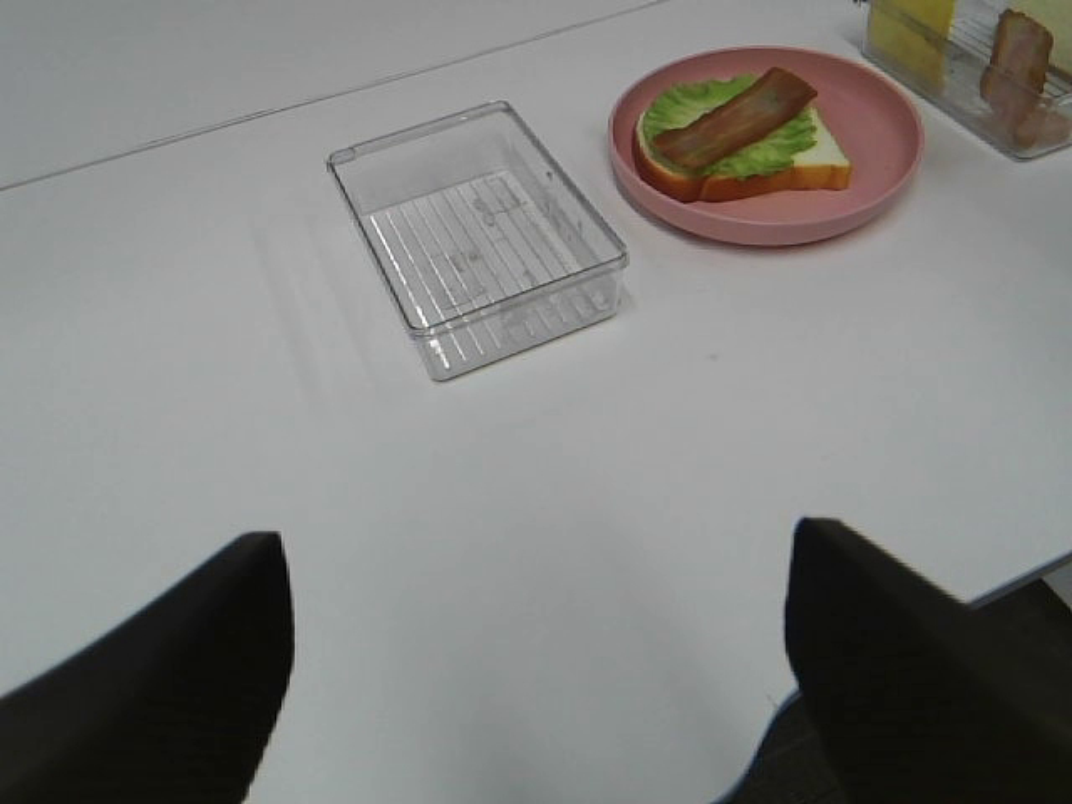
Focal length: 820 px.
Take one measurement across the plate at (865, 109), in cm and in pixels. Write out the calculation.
Actual size ≈ 20.4 cm
Opposite edges: (610, 146), (922, 146)
Size in the image = 922 - 610 = 312 px
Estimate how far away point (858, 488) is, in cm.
41.1
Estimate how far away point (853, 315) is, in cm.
48.9
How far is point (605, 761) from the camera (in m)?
0.336
